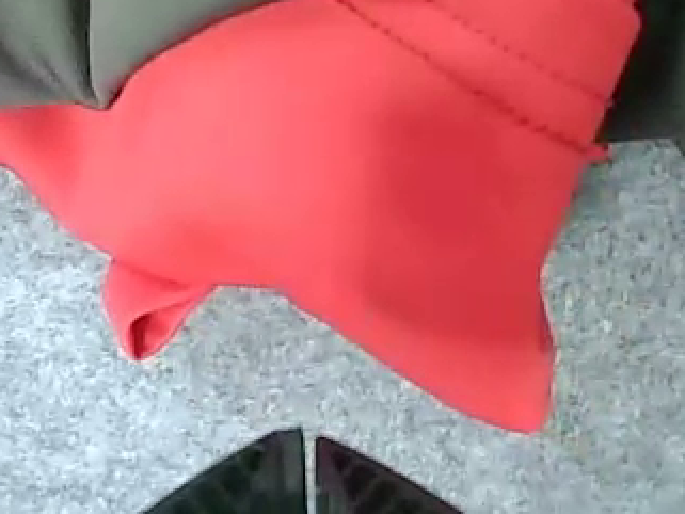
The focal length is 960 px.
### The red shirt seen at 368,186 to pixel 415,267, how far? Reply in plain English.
The red shirt seen at 368,186 and pixel 415,267 are 1.4 centimeters apart.

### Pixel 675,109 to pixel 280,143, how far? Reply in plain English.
Pixel 675,109 and pixel 280,143 are 5.7 centimeters apart.

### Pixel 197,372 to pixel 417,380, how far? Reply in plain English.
Pixel 197,372 and pixel 417,380 are 8.5 centimeters apart.

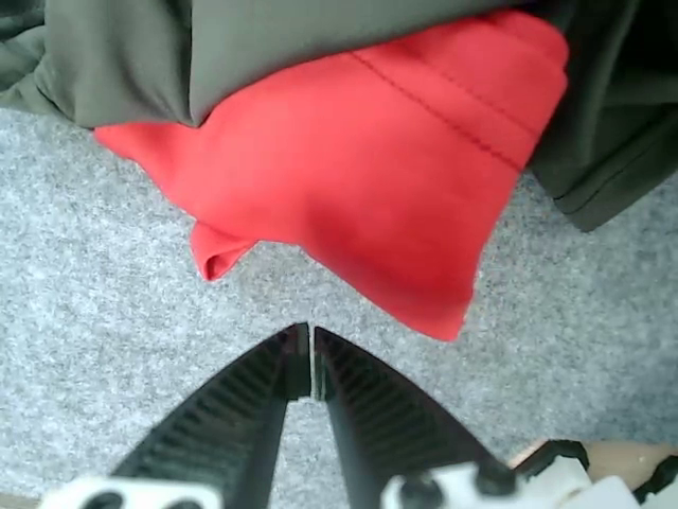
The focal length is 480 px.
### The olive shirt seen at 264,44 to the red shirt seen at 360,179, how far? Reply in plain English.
The olive shirt seen at 264,44 and the red shirt seen at 360,179 are 3.6 centimeters apart.

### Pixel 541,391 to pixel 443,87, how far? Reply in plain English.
Pixel 541,391 and pixel 443,87 are 15.9 centimeters apart.

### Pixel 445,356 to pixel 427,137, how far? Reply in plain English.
Pixel 445,356 and pixel 427,137 are 13.1 centimeters apart.

